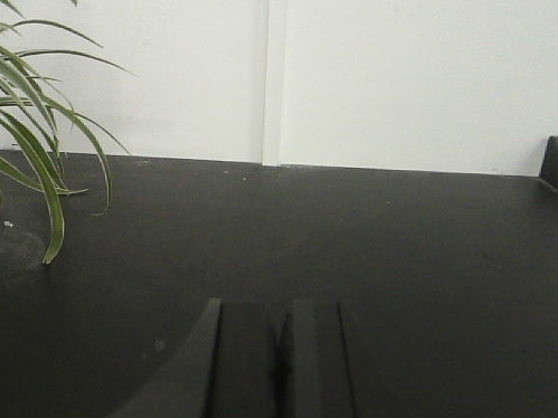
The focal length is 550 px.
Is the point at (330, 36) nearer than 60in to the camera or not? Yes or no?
Yes

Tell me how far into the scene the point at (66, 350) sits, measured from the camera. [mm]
Approximately 402mm

